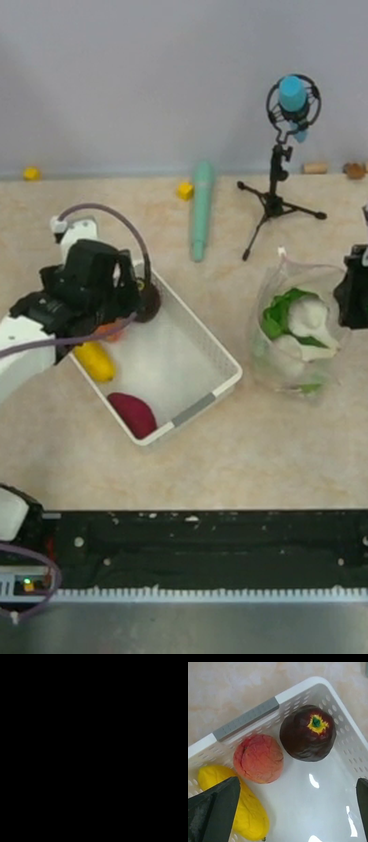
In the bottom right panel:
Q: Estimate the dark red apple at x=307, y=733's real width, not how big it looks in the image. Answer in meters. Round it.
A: 0.07 meters
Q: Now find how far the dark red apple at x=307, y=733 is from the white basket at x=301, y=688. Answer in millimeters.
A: 54 millimeters
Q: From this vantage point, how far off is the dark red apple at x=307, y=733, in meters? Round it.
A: 0.23 meters
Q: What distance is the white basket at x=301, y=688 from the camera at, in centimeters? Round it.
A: 24 centimeters
